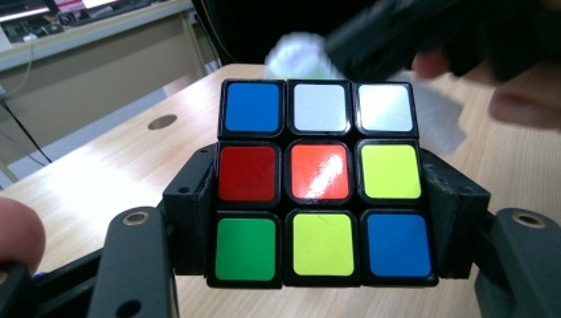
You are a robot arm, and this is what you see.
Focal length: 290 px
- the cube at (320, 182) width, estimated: 0.06 meters
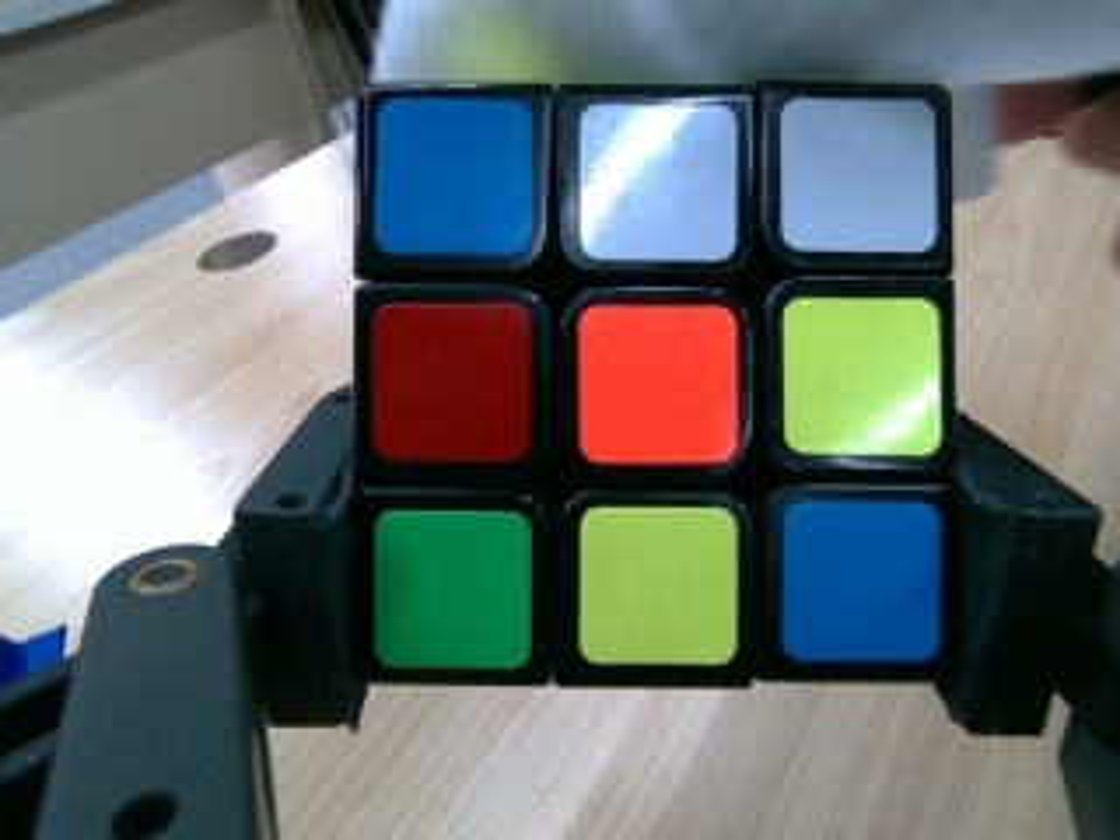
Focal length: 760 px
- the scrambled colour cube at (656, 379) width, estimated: 0.06 meters
